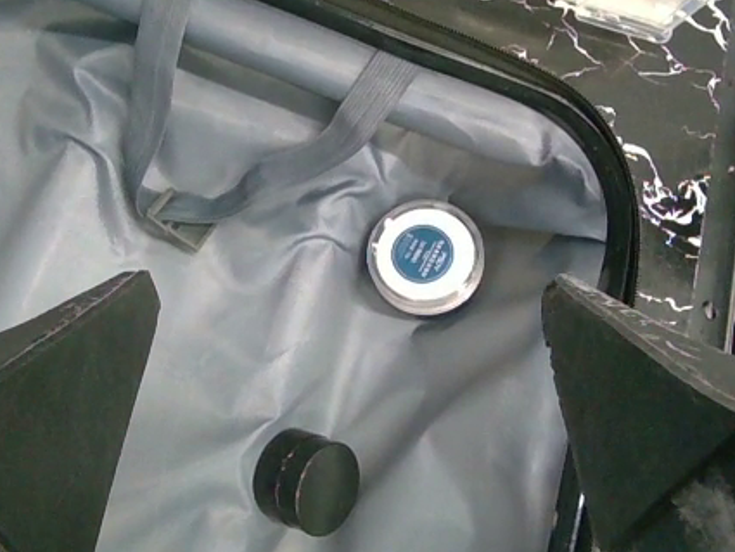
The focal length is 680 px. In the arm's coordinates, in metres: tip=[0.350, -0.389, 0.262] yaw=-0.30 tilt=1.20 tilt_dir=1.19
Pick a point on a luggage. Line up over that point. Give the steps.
Luggage: at (64, 90)
Going straight down, the gripper lands at: (263, 368)
Error right in the picture ~ -0.117 m
Error up in the picture ~ 0.142 m
Picture right, in the arm's axes = (cos(yaw), sin(yaw)) = (cos(-0.30), sin(-0.30)) = (0.955, -0.296)
Picture up, in the arm's axes = (-sin(yaw), cos(yaw)) = (0.296, 0.955)
Move = error right * picture right + error up * picture up = -0.117 * (0.955, -0.296) + 0.142 * (0.296, 0.955) = (-0.070, 0.170) m
Goal = tip + move = (0.350, -0.389) + (-0.070, 0.170) = (0.280, -0.219) m
Distance to move = sqrt((-0.070)**2 + 0.170**2) = 0.184 m
Lined up before the move (within 0.02 m)? 0.184 >= 0.02, so no
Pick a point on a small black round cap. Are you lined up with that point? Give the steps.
Small black round cap: at (306, 473)
Going straight down, the gripper lands at: (263, 368)
Error right in the picture ~ 0.021 m
Error up in the picture ~ -0.050 m
Picture right, in the arm's axes = (cos(yaw), sin(yaw)) = (cos(-0.30), sin(-0.30)) = (0.955, -0.296)
Picture up, in the arm's axes = (-sin(yaw), cos(yaw)) = (0.296, 0.955)
Move = error right * picture right + error up * picture up = 0.021 * (0.955, -0.296) + (-0.050) * (0.296, 0.955) = (0.005, -0.054) m
Goal = tip + move = (0.350, -0.389) + (0.005, -0.054) = (0.355, -0.443) m
Distance to move = sqrt(0.005**2 + (-0.054)**2) = 0.054 m
Lined up (within 0.02 m)? 0.054 >= 0.02, so no
